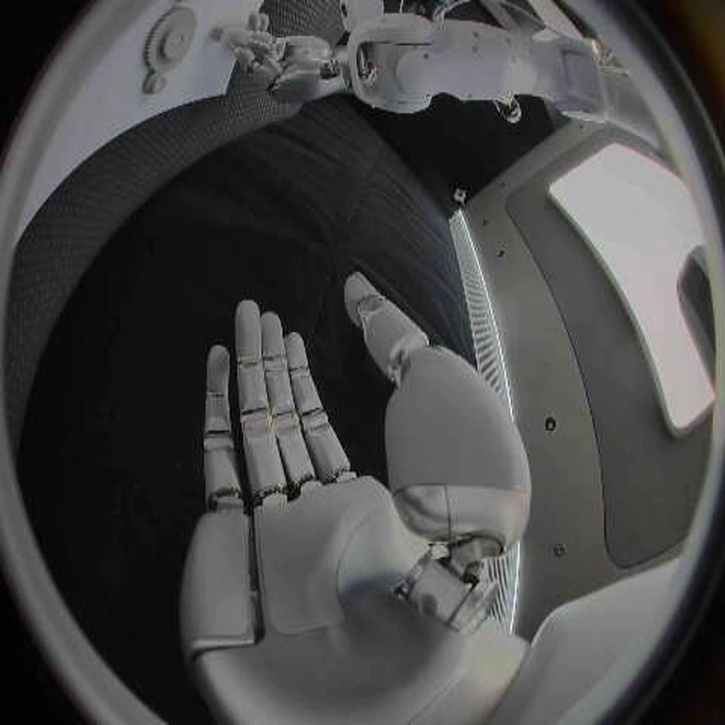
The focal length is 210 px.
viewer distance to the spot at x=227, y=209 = 0.50 meters
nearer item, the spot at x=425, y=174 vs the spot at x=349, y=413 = the spot at x=349, y=413
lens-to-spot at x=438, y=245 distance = 1.64 meters
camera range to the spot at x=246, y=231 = 0.53 meters
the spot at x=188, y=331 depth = 0.37 meters
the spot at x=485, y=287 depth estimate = 1.59 meters
